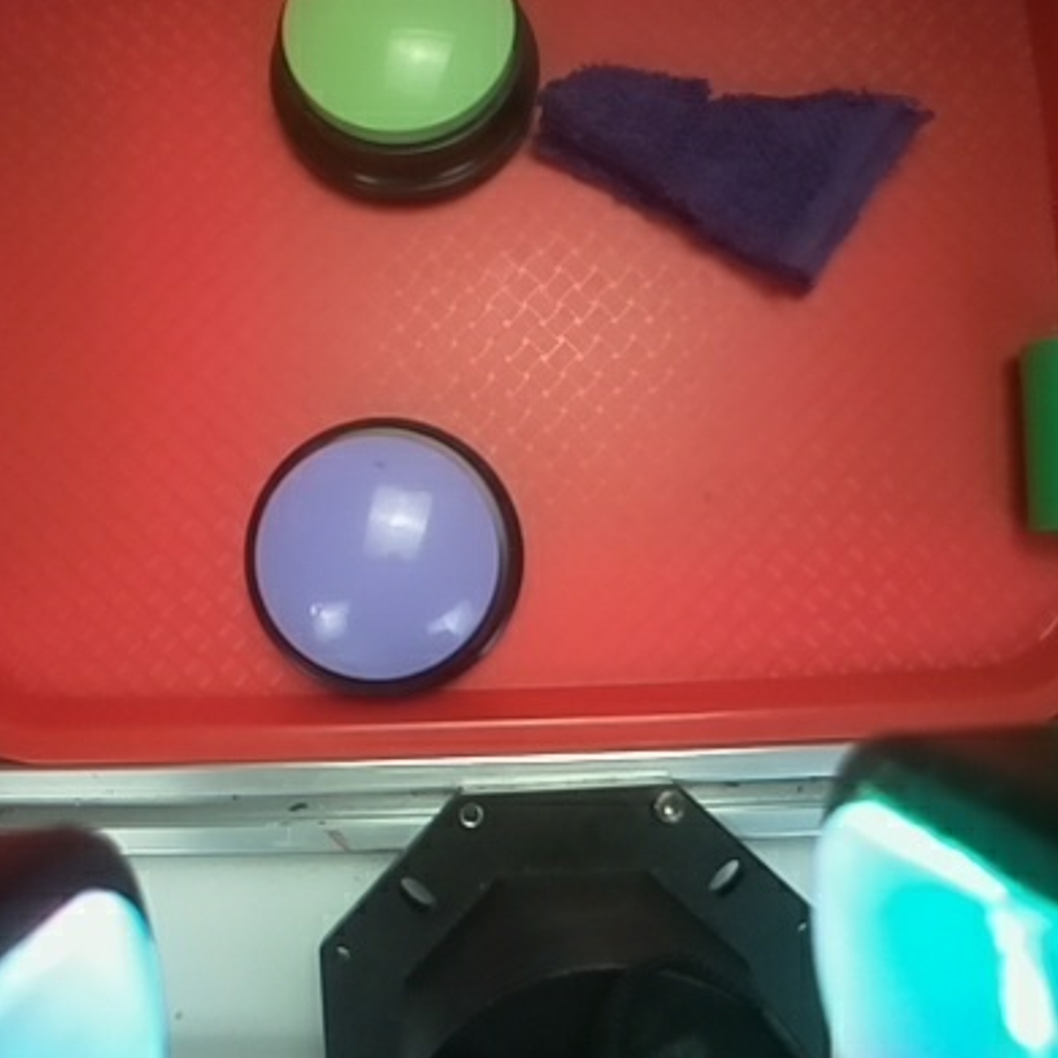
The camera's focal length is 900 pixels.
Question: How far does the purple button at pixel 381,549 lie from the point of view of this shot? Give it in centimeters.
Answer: 25.5 centimeters.

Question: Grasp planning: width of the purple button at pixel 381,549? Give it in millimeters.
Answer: 77 millimeters.

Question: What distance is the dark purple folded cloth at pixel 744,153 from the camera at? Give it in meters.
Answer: 0.281 meters.

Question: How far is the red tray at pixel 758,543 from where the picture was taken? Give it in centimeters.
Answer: 29.2 centimeters.

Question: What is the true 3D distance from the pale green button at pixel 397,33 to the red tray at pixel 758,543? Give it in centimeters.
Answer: 19.3 centimeters.

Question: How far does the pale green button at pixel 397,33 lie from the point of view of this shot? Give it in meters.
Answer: 0.261 meters.

